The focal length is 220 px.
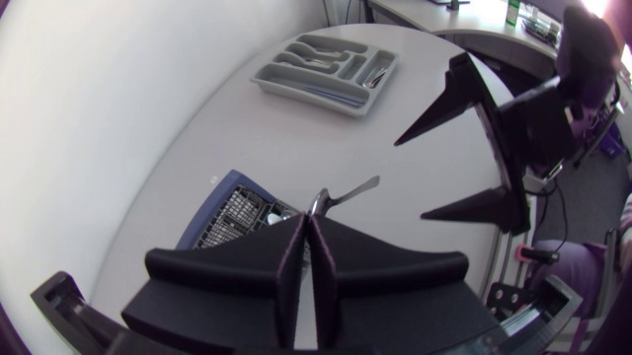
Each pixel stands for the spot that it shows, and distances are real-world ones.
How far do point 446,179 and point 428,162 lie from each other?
0.055 m

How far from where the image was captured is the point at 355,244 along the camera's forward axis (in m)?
0.060

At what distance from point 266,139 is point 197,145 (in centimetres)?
23.0

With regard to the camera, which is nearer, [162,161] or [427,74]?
[427,74]

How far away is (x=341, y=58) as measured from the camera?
61.5cm

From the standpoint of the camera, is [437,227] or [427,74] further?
[427,74]

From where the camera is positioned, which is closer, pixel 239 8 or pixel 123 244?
pixel 123 244

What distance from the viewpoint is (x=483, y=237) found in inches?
11.72

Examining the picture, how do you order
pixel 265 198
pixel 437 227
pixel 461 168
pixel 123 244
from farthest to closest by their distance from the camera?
pixel 123 244 > pixel 461 168 > pixel 437 227 > pixel 265 198

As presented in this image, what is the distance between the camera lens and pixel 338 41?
0.650 meters

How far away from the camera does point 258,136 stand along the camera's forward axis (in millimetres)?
554

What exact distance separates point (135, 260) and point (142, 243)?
0.060 m

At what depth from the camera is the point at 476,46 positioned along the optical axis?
3.993 feet

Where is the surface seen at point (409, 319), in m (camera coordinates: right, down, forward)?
(0.020, 0.030, 0.031)

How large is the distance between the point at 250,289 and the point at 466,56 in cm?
20.8

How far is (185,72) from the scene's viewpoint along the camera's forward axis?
0.614 meters

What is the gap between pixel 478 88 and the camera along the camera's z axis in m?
0.131

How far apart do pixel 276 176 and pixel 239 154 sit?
0.420 feet

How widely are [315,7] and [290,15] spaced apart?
24.6cm

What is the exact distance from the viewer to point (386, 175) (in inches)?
16.47

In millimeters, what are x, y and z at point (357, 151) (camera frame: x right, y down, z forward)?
(108, -20, 463)

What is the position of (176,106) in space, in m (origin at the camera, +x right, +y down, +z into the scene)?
(-0.425, -0.179, 0.627)

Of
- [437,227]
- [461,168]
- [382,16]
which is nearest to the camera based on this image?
[437,227]
